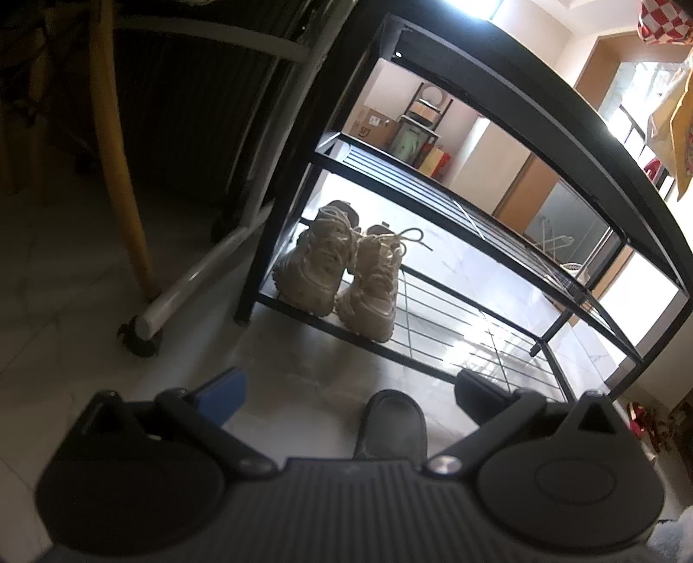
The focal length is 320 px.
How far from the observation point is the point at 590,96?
1843mm

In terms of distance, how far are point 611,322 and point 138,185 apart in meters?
1.136

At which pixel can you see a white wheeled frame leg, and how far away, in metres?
(190,291), 0.357 metres

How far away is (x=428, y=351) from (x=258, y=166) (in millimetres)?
449

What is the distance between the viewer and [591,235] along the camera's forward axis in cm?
238.7

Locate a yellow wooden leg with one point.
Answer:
(120,165)

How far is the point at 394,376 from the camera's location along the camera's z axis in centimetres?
49.1

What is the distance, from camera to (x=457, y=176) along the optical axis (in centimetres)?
253.7

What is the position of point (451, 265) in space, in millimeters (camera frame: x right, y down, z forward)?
(347, -106, 1070)

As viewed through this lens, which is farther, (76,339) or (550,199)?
(550,199)

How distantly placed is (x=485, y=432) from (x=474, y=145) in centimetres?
287.3

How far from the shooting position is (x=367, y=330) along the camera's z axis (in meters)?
0.452

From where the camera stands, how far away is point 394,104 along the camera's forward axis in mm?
2710

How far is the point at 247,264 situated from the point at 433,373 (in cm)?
36.5

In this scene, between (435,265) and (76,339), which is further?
(435,265)

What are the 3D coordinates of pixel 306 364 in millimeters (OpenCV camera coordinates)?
(-60, 92, 434)

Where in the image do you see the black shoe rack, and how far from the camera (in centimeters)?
[510, 346], 78.5 centimeters

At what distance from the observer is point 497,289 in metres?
1.142

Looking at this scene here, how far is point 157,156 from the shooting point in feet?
1.601

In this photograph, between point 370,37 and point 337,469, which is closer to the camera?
point 337,469
